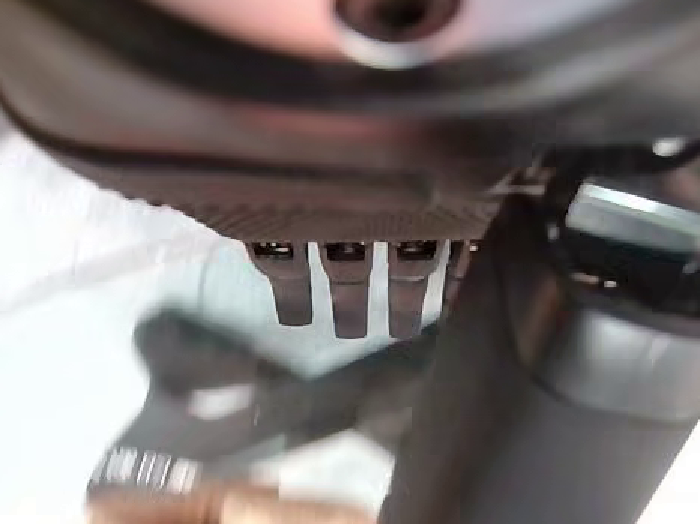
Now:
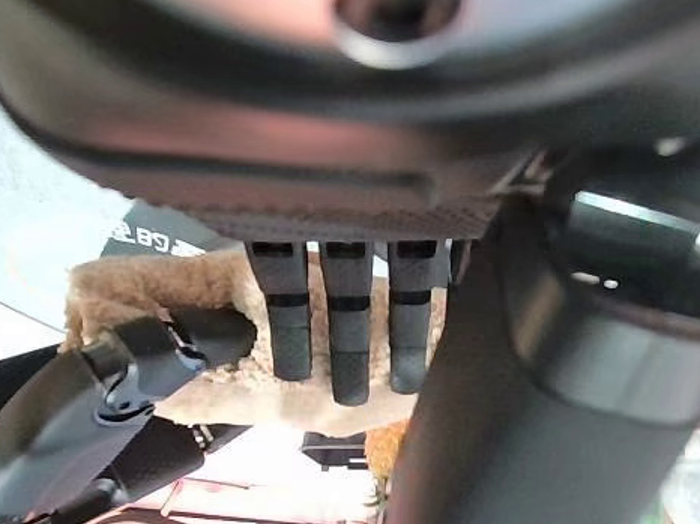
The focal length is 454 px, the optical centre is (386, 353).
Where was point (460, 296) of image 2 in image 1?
on the gripper
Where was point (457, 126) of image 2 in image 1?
on the gripper
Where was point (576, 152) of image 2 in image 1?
on the gripper
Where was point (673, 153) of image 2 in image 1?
on the gripper
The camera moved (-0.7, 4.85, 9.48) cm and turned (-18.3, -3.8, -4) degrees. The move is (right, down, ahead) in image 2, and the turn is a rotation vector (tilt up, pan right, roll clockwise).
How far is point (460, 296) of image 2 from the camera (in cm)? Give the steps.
Same point in image 1: it moves with the camera, so can't triangulate
Depth by eye: about 7.0 cm
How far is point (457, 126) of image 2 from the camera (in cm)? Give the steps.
Same point in image 1: it moves with the camera, so can't triangulate
Depth by eye: about 5.3 cm
